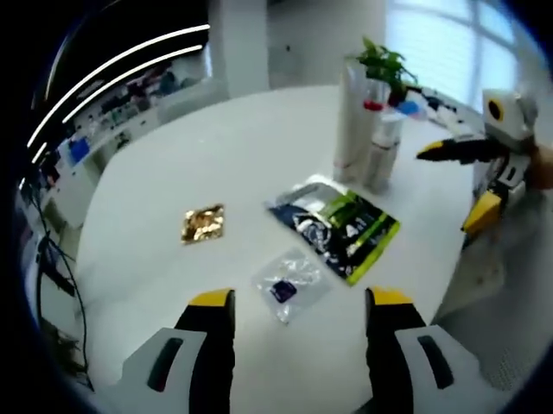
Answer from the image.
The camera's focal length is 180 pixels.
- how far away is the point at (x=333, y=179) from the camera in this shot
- 29.7 centimeters.
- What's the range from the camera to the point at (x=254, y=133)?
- 45.5 centimeters.
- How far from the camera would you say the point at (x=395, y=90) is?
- 71.5 centimeters.
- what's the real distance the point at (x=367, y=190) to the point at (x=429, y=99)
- 127.6 centimeters.
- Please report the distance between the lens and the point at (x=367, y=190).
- 27.9 centimeters.
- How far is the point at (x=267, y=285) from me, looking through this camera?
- 18.0 centimeters.
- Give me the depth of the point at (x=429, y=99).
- 84.9 centimeters.
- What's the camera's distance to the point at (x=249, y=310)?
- 16.0 centimeters.
